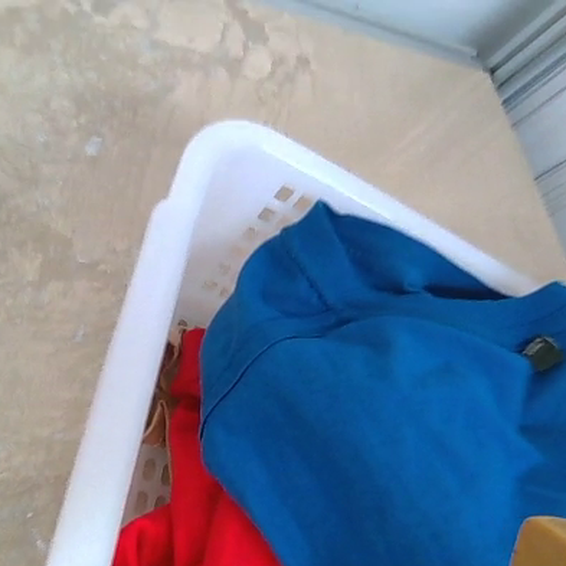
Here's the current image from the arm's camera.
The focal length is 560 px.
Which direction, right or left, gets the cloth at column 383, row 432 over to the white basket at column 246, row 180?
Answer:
left
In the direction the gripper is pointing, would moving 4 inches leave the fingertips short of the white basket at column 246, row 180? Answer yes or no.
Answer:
yes
